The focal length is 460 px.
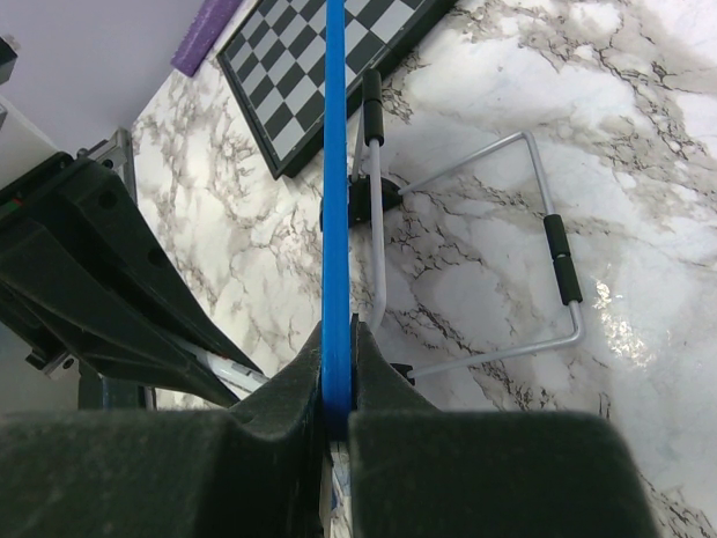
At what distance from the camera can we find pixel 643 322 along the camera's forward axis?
227 millimetres

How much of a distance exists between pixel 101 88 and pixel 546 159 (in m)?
0.821

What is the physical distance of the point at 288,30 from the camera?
528 millimetres

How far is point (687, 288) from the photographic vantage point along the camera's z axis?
8.68 inches

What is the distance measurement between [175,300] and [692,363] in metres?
0.243

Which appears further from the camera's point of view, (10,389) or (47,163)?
(10,389)

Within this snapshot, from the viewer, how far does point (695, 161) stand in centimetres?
23.7

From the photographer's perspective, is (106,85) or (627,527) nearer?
(627,527)

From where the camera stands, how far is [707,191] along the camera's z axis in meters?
0.229

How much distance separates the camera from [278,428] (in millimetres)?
69

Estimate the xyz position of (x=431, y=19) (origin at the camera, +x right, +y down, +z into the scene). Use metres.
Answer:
(0.064, -0.218, 0.394)

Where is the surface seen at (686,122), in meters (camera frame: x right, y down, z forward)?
(0.181, -0.081, 0.247)

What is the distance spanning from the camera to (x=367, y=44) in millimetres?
421

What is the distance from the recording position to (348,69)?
0.436 m

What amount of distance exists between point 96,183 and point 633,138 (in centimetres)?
28.0

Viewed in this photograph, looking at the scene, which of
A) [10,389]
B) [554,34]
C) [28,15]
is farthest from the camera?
[10,389]

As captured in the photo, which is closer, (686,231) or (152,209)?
(686,231)

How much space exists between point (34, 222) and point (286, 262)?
0.259m

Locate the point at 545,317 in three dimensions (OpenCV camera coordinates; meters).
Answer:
(0.107, 0.028, 0.259)

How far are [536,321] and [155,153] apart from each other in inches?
25.91

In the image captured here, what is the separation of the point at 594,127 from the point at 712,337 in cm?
14.0

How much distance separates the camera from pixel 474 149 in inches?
12.99

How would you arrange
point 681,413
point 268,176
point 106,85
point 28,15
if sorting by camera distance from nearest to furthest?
point 681,413 → point 268,176 → point 28,15 → point 106,85
